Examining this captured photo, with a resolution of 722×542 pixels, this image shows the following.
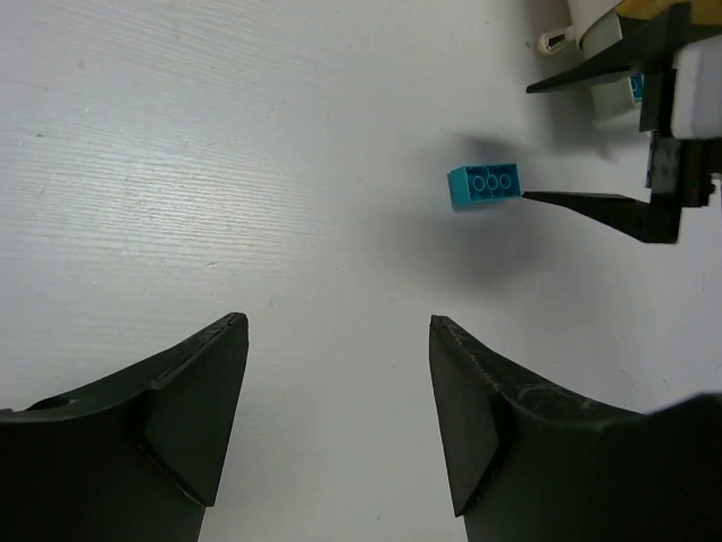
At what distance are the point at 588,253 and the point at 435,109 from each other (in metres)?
0.237

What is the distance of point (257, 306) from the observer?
313 mm

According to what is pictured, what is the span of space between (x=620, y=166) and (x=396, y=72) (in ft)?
1.024

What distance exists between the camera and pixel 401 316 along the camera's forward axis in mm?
368

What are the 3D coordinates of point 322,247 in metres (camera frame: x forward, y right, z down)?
(0.339, -0.029, -0.018)

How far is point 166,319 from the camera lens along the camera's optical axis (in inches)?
11.18

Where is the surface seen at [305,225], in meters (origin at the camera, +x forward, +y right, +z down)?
(0.333, -0.041, -0.034)

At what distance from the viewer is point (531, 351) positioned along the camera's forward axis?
0.437 meters

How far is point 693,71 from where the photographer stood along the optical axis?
198mm

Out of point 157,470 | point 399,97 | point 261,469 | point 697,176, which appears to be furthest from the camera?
point 399,97

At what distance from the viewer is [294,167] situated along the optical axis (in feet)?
1.088

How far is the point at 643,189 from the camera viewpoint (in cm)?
54.3

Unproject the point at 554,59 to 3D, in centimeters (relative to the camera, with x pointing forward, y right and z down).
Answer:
(48.0, 20.8, -22.7)

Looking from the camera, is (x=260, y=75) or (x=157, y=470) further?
(x=260, y=75)

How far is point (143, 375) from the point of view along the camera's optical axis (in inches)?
3.56

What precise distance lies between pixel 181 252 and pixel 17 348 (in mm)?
105

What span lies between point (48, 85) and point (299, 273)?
193 mm

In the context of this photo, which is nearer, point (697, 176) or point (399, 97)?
point (697, 176)

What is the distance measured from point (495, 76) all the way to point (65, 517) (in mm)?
470

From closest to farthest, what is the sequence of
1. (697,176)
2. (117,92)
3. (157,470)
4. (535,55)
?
(157,470)
(697,176)
(117,92)
(535,55)

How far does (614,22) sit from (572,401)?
16.47 inches

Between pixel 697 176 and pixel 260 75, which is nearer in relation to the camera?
pixel 697 176

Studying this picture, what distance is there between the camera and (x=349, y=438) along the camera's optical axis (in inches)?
13.37
